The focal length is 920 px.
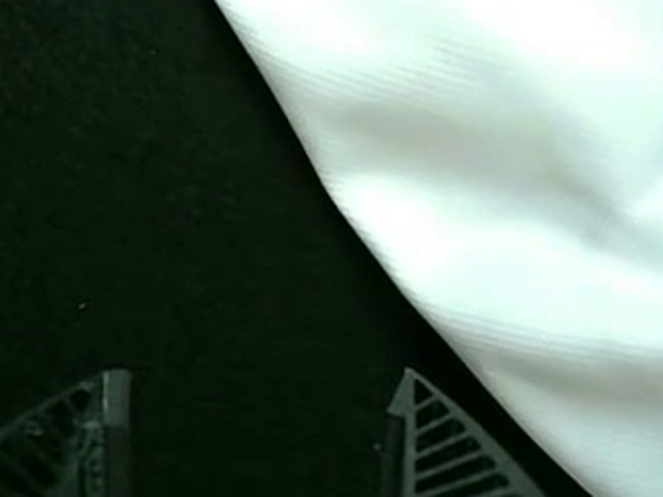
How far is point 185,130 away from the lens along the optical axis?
20.7cm

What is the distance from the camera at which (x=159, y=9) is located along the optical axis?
20.5 cm

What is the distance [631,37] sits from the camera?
0.667 ft

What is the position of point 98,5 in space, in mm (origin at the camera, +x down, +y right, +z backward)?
(-55, -53, -205)

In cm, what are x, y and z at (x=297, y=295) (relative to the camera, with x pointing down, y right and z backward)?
(1.1, -0.8, -20.9)

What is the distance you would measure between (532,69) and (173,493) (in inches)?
4.85

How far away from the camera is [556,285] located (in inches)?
7.96

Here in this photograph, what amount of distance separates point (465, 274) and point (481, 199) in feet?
0.055

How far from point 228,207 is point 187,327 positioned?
0.096 ft

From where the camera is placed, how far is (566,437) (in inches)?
7.94

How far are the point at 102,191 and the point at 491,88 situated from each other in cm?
8.8

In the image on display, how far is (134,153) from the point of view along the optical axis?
0.207 m

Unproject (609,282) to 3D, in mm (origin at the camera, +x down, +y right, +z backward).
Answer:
(7, 57, -203)

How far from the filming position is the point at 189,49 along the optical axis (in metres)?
0.205

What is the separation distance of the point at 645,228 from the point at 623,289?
13mm

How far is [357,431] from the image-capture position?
211 mm

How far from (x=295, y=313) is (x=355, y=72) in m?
0.055

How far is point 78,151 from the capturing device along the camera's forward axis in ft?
0.680
